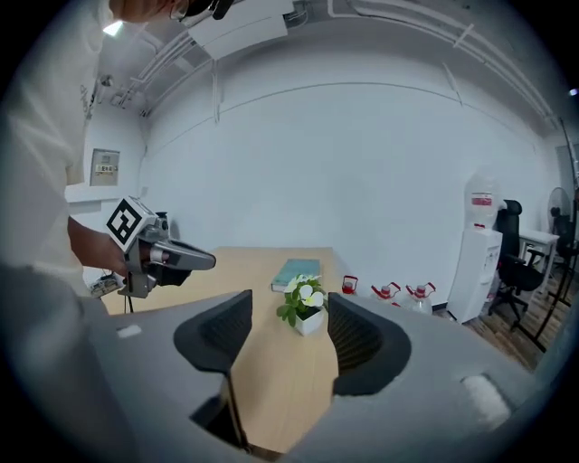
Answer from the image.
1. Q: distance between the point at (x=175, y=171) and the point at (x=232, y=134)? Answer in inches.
approximately 35.3 in
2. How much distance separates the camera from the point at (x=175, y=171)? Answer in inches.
approximately 51.2 in
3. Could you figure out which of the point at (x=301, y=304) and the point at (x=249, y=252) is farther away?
the point at (x=249, y=252)
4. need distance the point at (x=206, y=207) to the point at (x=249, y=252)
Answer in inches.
approximately 28.2 in
